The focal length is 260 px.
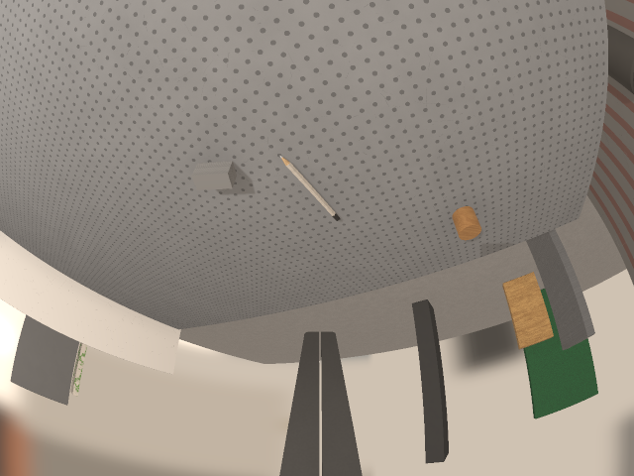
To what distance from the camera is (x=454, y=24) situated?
0.501 feet

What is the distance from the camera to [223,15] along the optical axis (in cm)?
15.5

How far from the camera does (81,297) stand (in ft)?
2.118

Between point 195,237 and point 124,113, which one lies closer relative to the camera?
point 124,113

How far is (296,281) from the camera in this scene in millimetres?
539

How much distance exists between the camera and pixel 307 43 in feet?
0.598

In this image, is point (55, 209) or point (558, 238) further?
point (558, 238)

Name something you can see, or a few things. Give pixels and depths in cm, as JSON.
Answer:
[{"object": "pencil", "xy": [310, 188], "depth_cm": 31.9}, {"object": "cylinder", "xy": [467, 223], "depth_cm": 33.0}]

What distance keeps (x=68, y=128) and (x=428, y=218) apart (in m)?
0.540

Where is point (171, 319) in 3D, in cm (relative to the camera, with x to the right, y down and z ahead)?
(-54.8, 30.9, 85.0)

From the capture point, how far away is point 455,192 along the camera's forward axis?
12.78 inches

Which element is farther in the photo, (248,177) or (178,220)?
(178,220)

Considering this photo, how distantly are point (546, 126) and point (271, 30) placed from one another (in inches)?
13.03

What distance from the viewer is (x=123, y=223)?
15.14 inches

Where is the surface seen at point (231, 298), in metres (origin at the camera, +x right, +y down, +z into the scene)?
(-0.220, 0.156, 0.634)

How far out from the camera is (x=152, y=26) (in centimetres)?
14.9

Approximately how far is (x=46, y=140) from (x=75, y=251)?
38.1 cm

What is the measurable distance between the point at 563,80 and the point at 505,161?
13.8 cm
